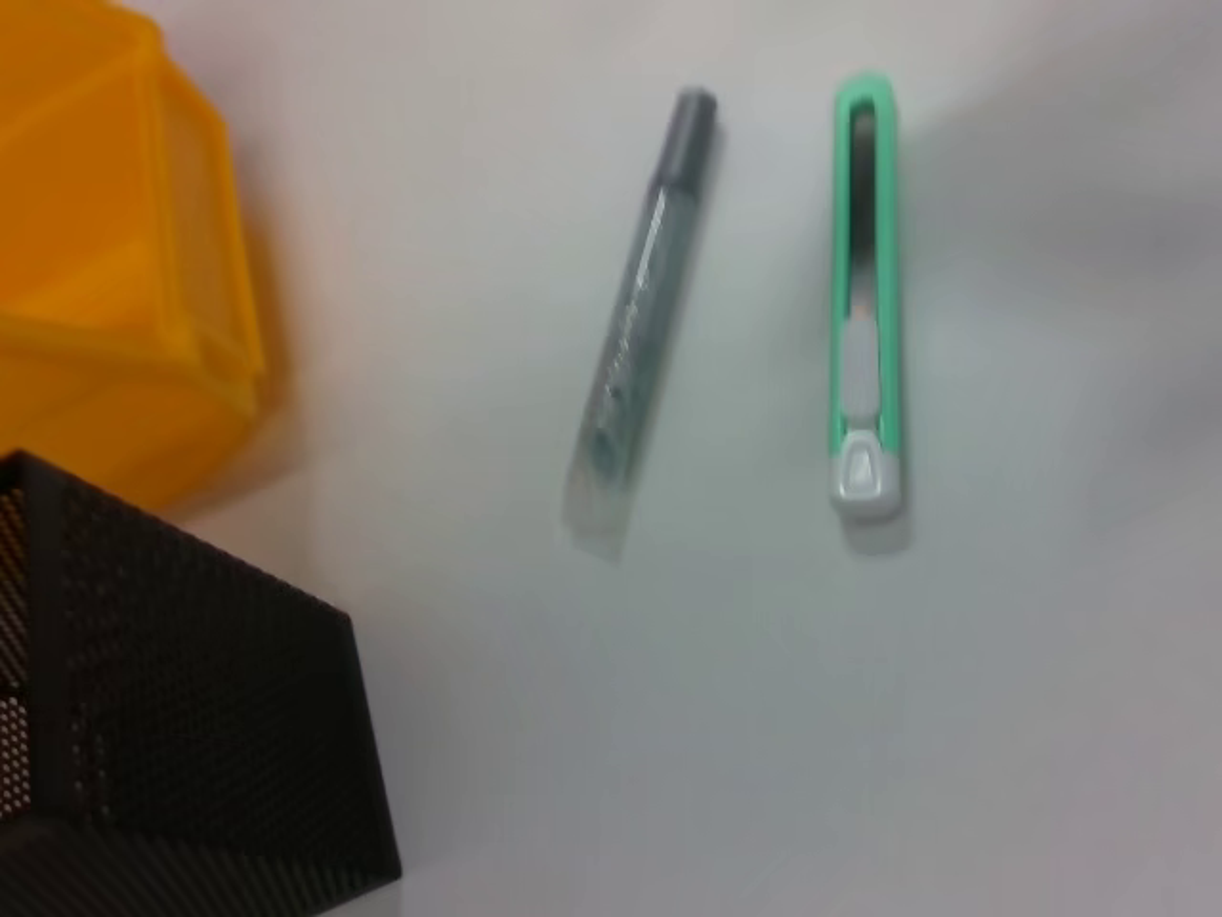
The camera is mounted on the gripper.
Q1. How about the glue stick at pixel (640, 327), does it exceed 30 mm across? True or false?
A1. False

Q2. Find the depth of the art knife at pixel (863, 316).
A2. 312 mm

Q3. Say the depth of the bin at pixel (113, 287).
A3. 435 mm

